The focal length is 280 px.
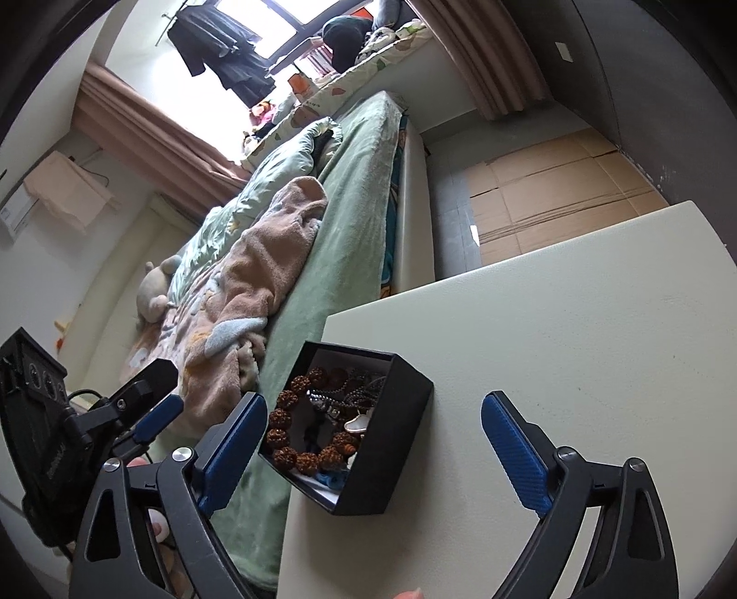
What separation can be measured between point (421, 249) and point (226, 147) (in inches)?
73.90

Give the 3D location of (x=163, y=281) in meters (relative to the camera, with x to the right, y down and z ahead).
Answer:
(-1.140, -0.195, 1.235)

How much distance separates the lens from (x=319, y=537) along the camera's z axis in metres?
0.197

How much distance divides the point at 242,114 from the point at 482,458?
8.917 ft

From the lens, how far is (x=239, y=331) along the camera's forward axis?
0.392 metres

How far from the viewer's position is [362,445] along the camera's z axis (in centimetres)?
16.0

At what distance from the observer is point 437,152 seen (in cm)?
132.6

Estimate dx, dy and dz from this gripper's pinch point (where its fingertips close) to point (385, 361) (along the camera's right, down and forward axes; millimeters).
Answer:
(8, -5, 76)

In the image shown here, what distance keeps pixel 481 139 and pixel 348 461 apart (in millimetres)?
1495

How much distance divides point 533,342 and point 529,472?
13.9 centimetres

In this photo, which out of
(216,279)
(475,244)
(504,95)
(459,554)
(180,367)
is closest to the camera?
(459,554)

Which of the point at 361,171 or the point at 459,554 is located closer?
the point at 459,554

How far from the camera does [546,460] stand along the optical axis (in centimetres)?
6.4

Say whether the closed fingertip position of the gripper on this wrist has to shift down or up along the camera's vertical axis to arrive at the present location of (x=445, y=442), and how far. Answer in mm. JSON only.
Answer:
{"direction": "down", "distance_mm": 55}

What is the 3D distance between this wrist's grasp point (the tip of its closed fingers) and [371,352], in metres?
0.068

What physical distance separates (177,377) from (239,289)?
371mm

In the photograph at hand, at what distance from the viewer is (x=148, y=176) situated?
1.495 metres

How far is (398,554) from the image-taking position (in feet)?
0.508

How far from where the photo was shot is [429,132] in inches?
53.42

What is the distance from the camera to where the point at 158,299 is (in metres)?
1.171

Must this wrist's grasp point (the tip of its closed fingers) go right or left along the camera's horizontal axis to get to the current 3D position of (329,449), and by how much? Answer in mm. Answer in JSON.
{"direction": "left", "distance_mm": 34}

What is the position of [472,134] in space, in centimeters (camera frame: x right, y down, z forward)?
(53.3, -97.8, 122.2)

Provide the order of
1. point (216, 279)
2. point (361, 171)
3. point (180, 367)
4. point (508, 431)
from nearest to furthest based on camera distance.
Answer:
point (508, 431)
point (180, 367)
point (216, 279)
point (361, 171)

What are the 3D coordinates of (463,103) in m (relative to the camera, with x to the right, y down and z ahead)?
(0.493, -1.171, 1.172)

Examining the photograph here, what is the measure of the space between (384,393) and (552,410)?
0.113 meters

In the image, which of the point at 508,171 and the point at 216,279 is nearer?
the point at 216,279
